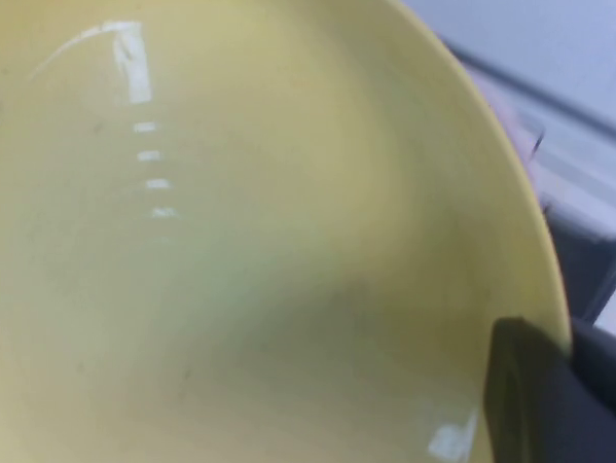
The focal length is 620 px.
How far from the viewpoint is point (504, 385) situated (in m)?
0.109

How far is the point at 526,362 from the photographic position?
97 mm

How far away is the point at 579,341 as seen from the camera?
10.1 centimetres

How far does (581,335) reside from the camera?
0.104 metres

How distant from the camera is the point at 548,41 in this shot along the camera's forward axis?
47.1cm

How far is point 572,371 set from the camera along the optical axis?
0.303 ft

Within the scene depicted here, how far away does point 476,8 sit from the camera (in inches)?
19.17

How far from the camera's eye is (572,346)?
10.0cm

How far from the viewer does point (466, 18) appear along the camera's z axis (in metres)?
0.488
